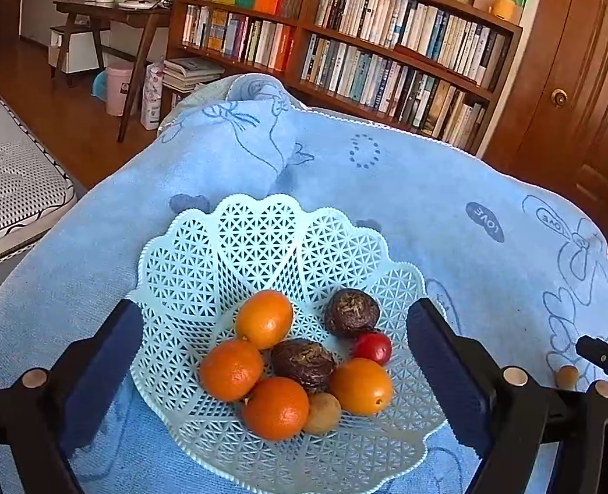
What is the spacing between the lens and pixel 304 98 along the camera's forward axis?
1460 millimetres

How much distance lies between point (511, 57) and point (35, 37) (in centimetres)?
488.9

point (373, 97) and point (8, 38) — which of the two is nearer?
point (373, 97)

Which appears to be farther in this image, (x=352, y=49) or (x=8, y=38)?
(x=8, y=38)

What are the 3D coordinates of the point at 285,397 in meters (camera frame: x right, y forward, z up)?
(-0.009, 0.188, -0.084)

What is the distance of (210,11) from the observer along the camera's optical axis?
4.921ft

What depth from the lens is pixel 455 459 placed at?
21.7 cm

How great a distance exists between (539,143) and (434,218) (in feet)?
3.823

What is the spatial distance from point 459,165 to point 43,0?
471.7 centimetres

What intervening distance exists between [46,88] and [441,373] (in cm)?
315.5

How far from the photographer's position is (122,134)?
5.895ft

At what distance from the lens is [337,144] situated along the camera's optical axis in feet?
1.659

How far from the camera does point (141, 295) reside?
0.614ft

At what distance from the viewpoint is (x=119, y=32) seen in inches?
86.25

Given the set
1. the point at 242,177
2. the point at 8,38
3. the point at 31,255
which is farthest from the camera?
the point at 8,38

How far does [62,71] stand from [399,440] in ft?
10.532

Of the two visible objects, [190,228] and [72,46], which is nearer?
[190,228]

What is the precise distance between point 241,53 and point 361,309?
1640mm

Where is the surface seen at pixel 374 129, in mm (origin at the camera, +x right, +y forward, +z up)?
(117, 549, 187)

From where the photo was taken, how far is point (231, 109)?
0.358 meters

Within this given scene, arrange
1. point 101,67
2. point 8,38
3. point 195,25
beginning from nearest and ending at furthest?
point 195,25 → point 101,67 → point 8,38

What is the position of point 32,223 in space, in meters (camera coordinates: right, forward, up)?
(-0.685, 0.718, 0.040)

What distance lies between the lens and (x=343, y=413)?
0.227m
